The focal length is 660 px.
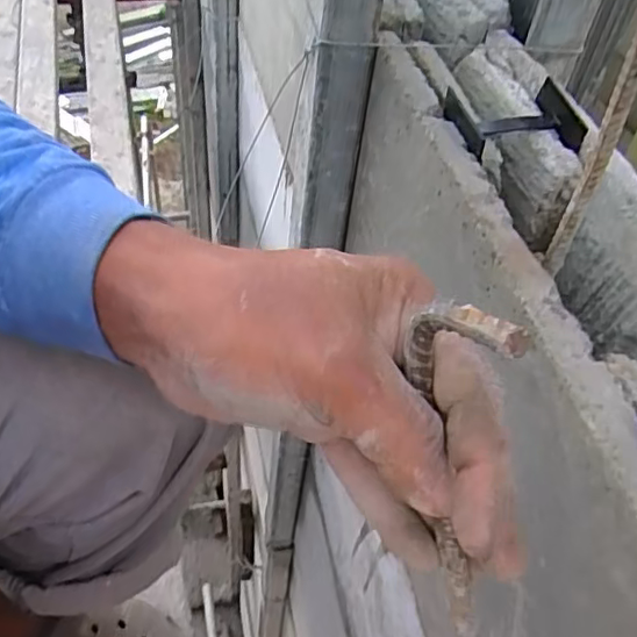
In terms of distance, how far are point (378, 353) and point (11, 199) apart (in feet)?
0.498

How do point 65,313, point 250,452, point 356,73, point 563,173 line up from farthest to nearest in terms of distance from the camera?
1. point 250,452
2. point 356,73
3. point 563,173
4. point 65,313

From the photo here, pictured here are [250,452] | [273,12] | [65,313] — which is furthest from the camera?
[250,452]

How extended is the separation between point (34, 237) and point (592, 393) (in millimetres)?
257

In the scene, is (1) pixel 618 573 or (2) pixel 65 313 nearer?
(2) pixel 65 313

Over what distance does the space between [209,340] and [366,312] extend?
0.051 meters

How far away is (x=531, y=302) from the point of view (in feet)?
1.164

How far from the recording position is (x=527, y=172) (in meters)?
0.475

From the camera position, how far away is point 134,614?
26.40 inches

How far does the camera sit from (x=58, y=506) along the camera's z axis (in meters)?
0.344

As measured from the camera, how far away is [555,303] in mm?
358

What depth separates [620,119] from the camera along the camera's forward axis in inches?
13.81

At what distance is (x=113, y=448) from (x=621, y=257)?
1.063ft

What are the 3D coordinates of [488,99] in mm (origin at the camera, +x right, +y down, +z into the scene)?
(131, -169, 505)

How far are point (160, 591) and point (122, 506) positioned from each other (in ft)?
1.454

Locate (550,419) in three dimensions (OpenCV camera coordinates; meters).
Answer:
(0.116, 0.050, 0.343)

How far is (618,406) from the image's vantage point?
32.0 centimetres

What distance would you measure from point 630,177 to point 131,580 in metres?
0.453

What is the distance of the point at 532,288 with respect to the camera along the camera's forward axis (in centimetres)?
36.0

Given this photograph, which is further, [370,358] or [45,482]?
[45,482]

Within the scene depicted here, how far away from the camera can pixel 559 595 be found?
1.178ft

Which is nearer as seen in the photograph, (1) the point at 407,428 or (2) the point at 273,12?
(1) the point at 407,428

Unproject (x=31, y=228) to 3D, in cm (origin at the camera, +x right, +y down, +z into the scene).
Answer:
(-10.8, -3.4, 24.0)
